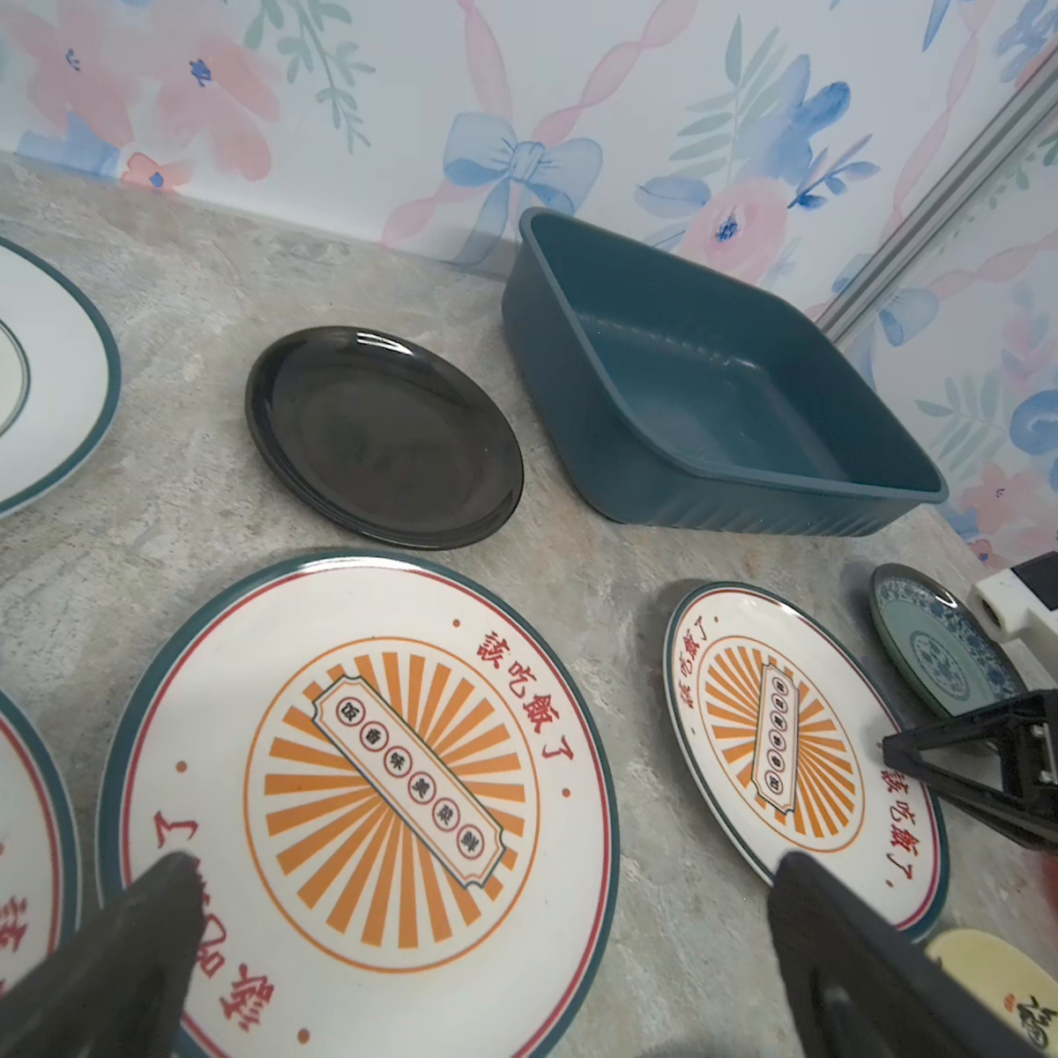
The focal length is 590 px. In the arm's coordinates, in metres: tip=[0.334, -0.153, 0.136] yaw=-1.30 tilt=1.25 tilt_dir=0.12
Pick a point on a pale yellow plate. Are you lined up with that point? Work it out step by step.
Pale yellow plate: at (979, 960)
Spot straight below the gripper: (328, 991)
Gap right in the image ≈ 0.316 m
Gap up in the image ≈ 0.027 m
Image right, in the arm's axes = (cos(yaw), sin(yaw)) = (cos(-1.30), sin(-1.30)) = (0.267, -0.964)
Image up, in the arm's axes = (-sin(yaw), cos(yaw)) = (0.964, 0.267)
Move = gap right × image right + gap up × image up = 0.316 × (0.267, -0.964) + 0.027 × (0.964, 0.267) = (0.110, -0.297) m
Target = tip + move = (0.334, -0.153) + (0.110, -0.297) = (0.444, -0.450) m
Distance to move = √(0.110² + (-0.297)²) = 0.317 m
Lined up (within 0.02 m)? 0.317 ≥ 0.02, so no
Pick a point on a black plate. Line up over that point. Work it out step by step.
Black plate: at (385, 438)
Spot straight below the gripper: (328, 991)
Gap right in the image ≈ -0.014 m (as if seen from straight overhead; perspective puts the point's pixel right of the landing spot)
Gap up in the image ≈ 0.231 m
Image right, in the arm's axes = (cos(yaw), sin(yaw)) = (cos(-1.30), sin(-1.30)) = (0.267, -0.964)
Image up, in the arm's axes = (-sin(yaw), cos(yaw)) = (0.964, 0.267)
Move = gap right × image right + gap up × image up = -0.014 × (0.267, -0.964) + 0.231 × (0.964, 0.267) = (0.219, 0.075) m
Target = tip + move = (0.334, -0.153) + (0.219, 0.075) = (0.553, -0.078) m
Distance to move = √(0.219² + 0.075²) = 0.231 m
Lined up before the move (within 0.02 m)? 0.231 ≥ 0.02, so no
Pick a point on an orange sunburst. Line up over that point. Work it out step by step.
Orange sunburst: at (826, 817)
Spot straight below the gripper: (328, 991)
Gap right in the image ≈ 0.244 m
Gap up in the image ≈ 0.081 m
Image right, in the arm's axes = (cos(yaw), sin(yaw)) = (cos(-1.30), sin(-1.30)) = (0.267, -0.964)
Image up, in the arm's axes = (-sin(yaw), cos(yaw)) = (0.964, 0.267)
Move = gap right × image right + gap up × image up = 0.244 × (0.267, -0.964) + 0.081 × (0.964, 0.267) = (0.143, -0.214) m
Target = tip + move = (0.334, -0.153) + (0.143, -0.214) = (0.477, -0.367) m
Distance to move = √(0.143² + (-0.214)²) = 0.257 m
Lined up before the move (within 0.02 m)? 0.257 ≥ 0.02, so no
